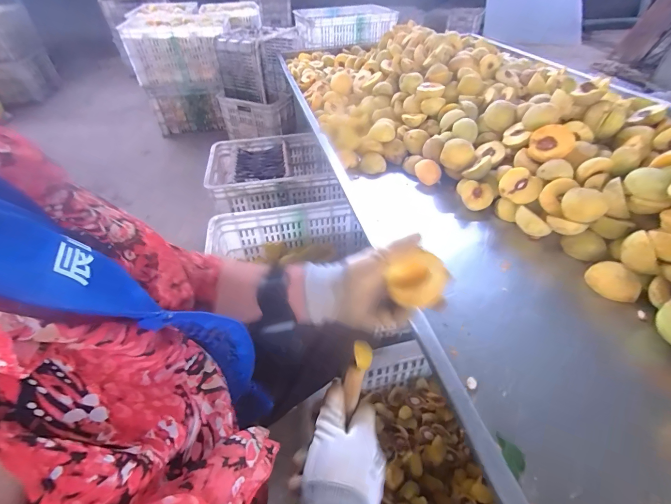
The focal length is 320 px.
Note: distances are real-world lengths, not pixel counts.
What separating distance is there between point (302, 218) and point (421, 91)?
18.83 inches

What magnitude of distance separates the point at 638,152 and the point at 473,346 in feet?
1.66

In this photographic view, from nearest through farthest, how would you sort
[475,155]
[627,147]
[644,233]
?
1. [644,233]
2. [627,147]
3. [475,155]

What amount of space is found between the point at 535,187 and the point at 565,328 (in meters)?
0.28

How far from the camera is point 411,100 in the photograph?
911 mm

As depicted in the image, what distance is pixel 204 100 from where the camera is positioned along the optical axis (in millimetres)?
1731

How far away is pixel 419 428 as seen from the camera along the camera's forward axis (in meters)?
0.61

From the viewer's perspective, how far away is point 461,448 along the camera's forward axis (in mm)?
593

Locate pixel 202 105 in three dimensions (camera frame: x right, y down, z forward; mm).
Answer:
(-717, -787, 1741)

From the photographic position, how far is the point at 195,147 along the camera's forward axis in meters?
1.82

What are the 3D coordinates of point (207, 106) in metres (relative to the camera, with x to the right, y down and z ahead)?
(-0.685, -0.781, 1.740)

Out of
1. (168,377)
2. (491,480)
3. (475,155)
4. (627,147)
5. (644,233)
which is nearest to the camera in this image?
(168,377)

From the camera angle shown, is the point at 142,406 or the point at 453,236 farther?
the point at 453,236

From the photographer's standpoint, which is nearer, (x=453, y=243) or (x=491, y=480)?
(x=491, y=480)

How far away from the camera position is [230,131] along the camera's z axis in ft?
5.49

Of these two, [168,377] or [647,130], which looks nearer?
[168,377]

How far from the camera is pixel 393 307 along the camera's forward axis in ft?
1.20

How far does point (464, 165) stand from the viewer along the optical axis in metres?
0.72

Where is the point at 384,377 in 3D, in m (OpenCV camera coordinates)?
(0.095, 0.244, 0.633)

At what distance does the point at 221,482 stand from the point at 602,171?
0.73 meters

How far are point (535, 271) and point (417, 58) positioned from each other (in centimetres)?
78.1

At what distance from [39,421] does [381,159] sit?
2.528ft

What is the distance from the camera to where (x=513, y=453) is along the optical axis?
0.36 metres
